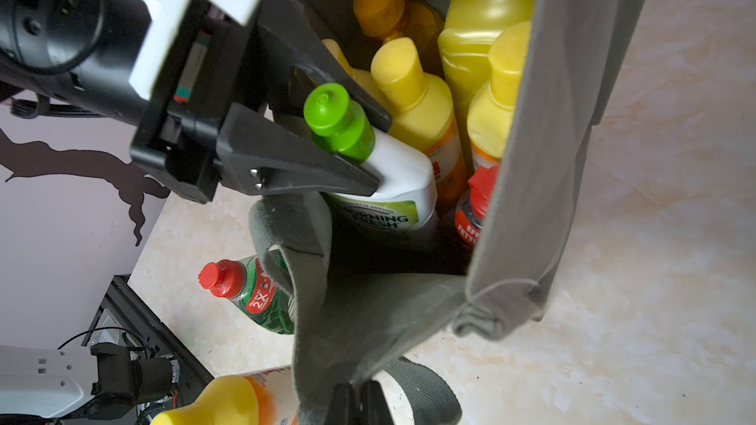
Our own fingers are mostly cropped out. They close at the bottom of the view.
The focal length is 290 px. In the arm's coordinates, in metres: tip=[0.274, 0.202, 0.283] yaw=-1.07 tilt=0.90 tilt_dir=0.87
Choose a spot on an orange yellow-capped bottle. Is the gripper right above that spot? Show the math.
Orange yellow-capped bottle: at (425, 125)
Going straight down, the gripper lands at: (461, 366)
Offset right in the picture ≈ 0.018 m (measured in the arm's xy plane; from this camera angle, the point appears left of the landing spot)
Offset up in the picture ≈ 0.144 m
Picture right, in the arm's axes = (cos(yaw), sin(yaw)) = (cos(-1.07), sin(-1.07)) = (0.480, -0.877)
Picture up, in the arm's axes = (-sin(yaw), cos(yaw)) = (0.877, 0.480)
Move = offset right * picture right + offset up * picture up = 0.018 * (0.480, -0.877) + 0.144 * (0.877, 0.480) = (0.135, 0.053) m
Target = tip + move = (0.274, 0.202) + (0.135, 0.053) = (0.409, 0.255) m
Distance to move = sqrt(0.135^2 + 0.053^2) = 0.145 m
Lined up (within 0.02 m)? 0.145 >= 0.02, so no
